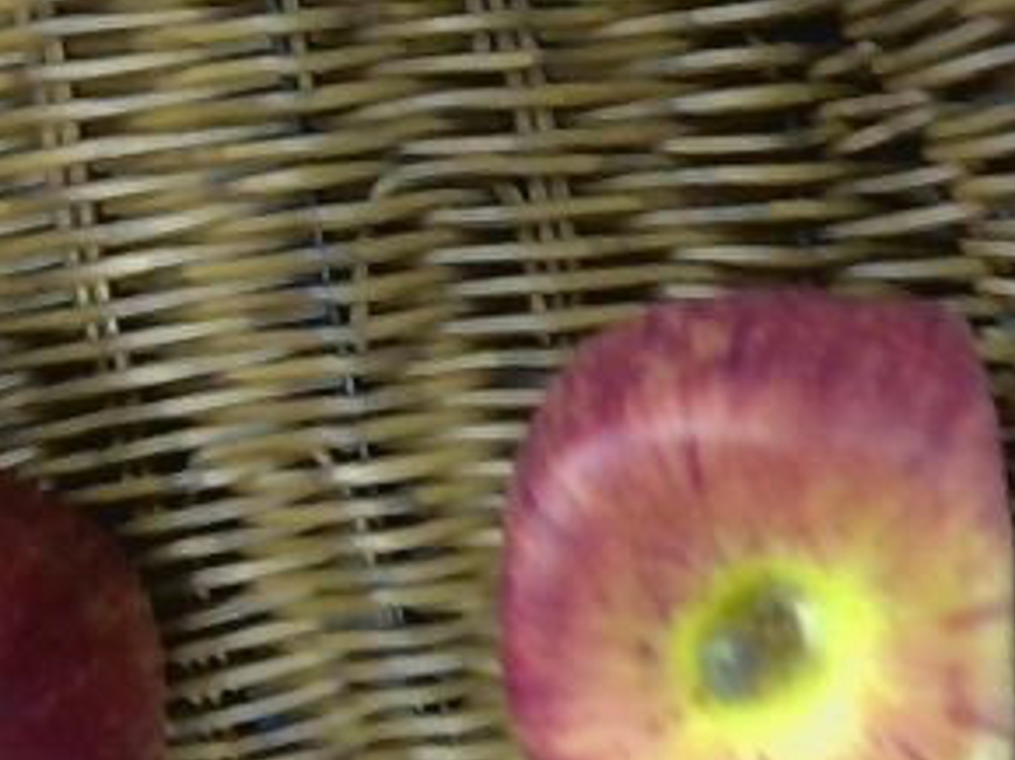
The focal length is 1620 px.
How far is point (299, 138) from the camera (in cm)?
22.4
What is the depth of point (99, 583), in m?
0.213
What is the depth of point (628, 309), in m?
0.230
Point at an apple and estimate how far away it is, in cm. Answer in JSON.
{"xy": [754, 513], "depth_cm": 17.4}
